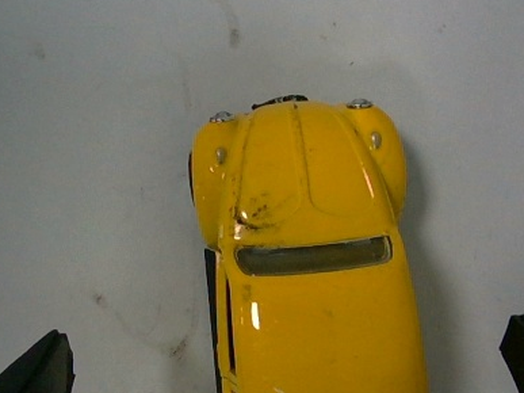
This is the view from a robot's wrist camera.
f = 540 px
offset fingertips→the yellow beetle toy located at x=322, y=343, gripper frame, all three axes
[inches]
0.4 to the right, then 0.1 down, then 0.0 forward
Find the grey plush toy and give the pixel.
Not in frame
